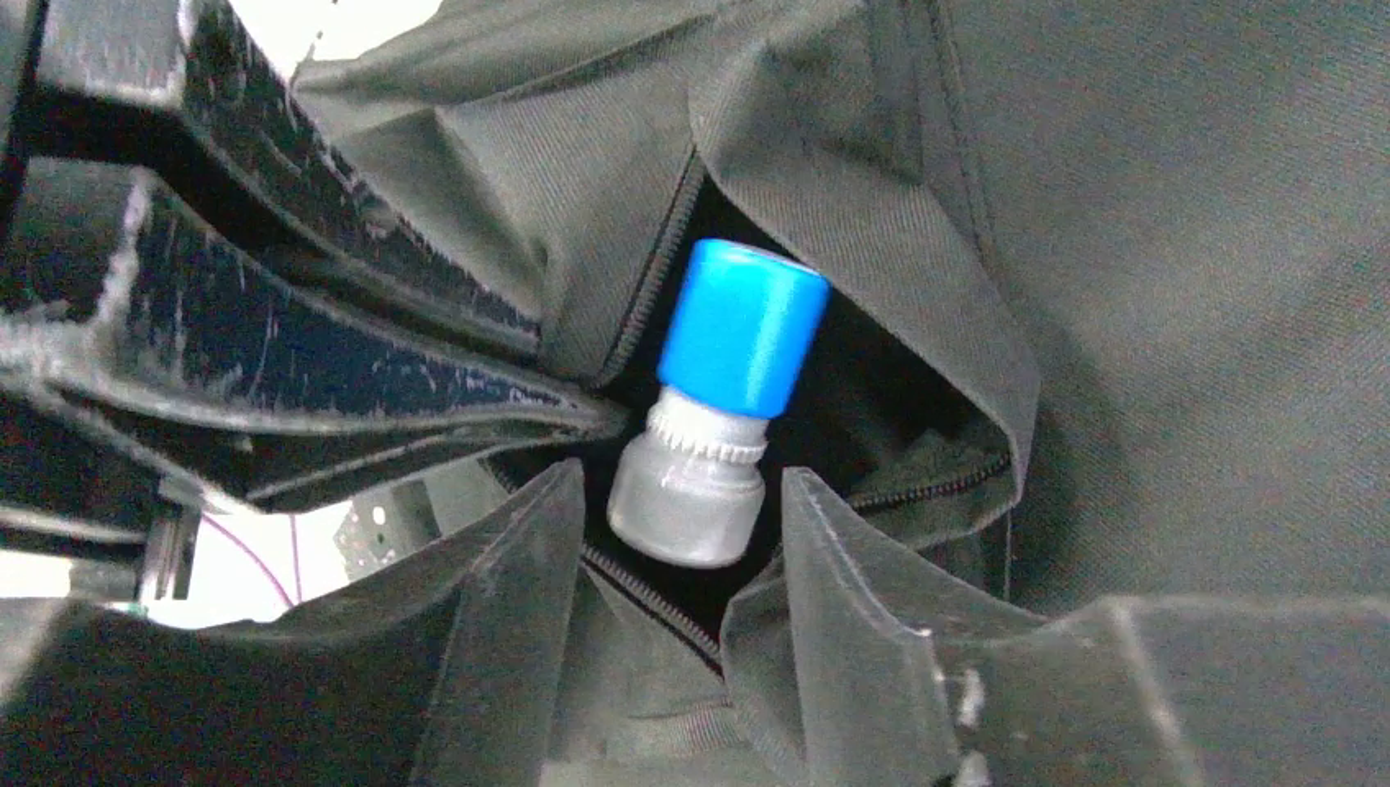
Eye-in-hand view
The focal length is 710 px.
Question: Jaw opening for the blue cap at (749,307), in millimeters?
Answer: roughly 28 mm

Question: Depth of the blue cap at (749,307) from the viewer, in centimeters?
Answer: roughly 14.0 cm

